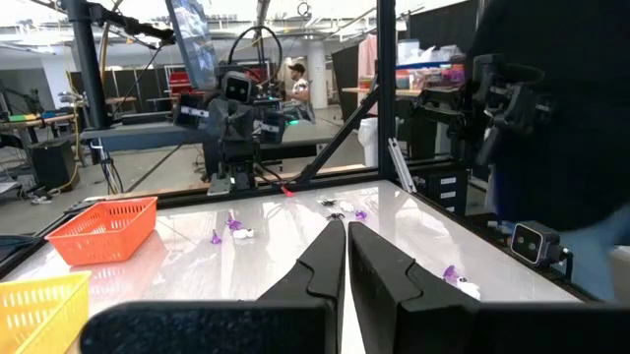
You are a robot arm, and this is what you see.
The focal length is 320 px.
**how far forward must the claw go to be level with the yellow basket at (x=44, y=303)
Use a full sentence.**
The remaining forward travel before the fingers are even with the yellow basket at (x=44, y=303) is 7.5 inches.

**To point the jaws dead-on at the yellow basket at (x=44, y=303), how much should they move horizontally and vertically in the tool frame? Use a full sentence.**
The alignment correction needed for the yellow basket at (x=44, y=303) in the tool frame is 12.6 inches to the left and 7.8 inches down.

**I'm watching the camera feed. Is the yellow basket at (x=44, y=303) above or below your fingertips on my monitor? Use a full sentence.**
In the image, the yellow basket at (x=44, y=303) is below the fingertips.

